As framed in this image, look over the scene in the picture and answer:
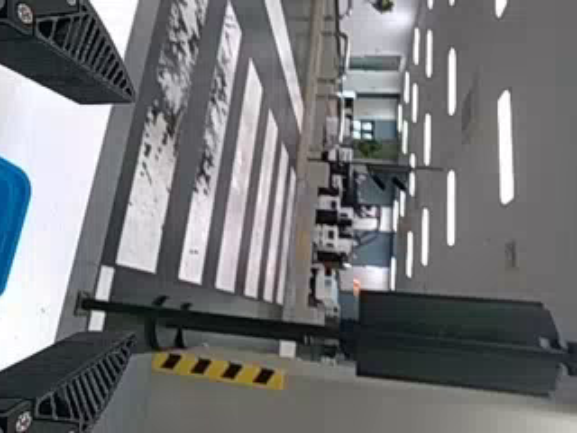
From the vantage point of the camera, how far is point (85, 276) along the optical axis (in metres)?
1.662

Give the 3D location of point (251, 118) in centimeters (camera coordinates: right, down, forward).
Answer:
(-37.7, -99.6, 395.2)

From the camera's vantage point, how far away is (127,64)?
183.9 centimetres

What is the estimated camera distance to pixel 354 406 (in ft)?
6.833

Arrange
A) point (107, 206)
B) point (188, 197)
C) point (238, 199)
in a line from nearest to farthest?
point (107, 206)
point (188, 197)
point (238, 199)

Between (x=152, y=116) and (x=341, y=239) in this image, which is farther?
(x=341, y=239)

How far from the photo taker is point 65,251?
53.0cm

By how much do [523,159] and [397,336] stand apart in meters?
3.310

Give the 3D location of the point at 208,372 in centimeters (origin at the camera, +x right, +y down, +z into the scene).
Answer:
(-45.9, 89.1, 222.3)

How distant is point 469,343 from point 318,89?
7.092 m

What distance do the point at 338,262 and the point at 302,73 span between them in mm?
4878

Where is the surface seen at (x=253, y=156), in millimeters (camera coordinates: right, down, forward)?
(-371, -634, 4101)

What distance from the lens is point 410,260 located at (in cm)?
933.5

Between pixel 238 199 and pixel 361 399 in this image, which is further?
pixel 238 199

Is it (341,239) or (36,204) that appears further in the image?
(341,239)

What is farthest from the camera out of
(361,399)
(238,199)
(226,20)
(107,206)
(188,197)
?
(238,199)

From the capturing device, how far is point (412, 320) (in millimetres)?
1508

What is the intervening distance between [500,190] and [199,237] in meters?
3.503

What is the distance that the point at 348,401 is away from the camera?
6.869 feet

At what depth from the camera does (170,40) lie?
2.242 m

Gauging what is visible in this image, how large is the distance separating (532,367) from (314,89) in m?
6.484

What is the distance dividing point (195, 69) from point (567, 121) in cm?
290.9

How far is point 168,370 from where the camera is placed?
7.398 feet
